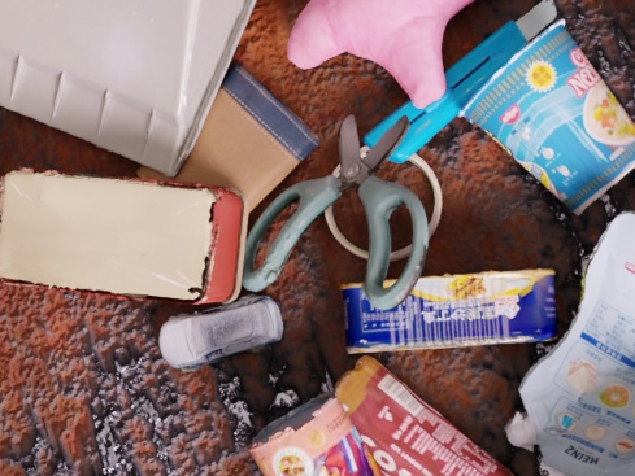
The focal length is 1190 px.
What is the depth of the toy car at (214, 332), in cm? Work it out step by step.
Edges: (159, 348), (282, 315)
Actual size ≈ 9.1 cm
Size in the image = √((282 − 159)² + (348 − 315)²) = 127 px
Depth = focal length × actual size ÷ size in the image = 1190 × 9.1 ÷ 127 = 85.3 cm
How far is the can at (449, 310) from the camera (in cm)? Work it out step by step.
Edges: (345, 317), (555, 304)
Actual size ≈ 14.5 cm
Size in the image = √((555 − 345)² + (317 − 304)²) = 210 px
Depth = focal length × actual size ÷ size in the image = 1190 × 14.5 ÷ 210 = 82.2 cm
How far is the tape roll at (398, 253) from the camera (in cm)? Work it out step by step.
Edges: (339, 245), (440, 180)
Actual size ≈ 8.7 cm
Size in the image = √((440 − 339)² + (245 − 180)²) = 120 px
Depth = focal length × actual size ÷ size in the image = 1190 × 8.7 ÷ 120 = 86.3 cm
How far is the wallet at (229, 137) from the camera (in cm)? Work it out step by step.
Edges: (239, 64), (139, 175)
Actual size ≈ 11.0 cm
Size in the image = √((239 − 139)² + (175 − 64)²) = 149 px
Depth = focal length × actual size ÷ size in the image = 1190 × 11.0 ÷ 149 = 87.9 cm
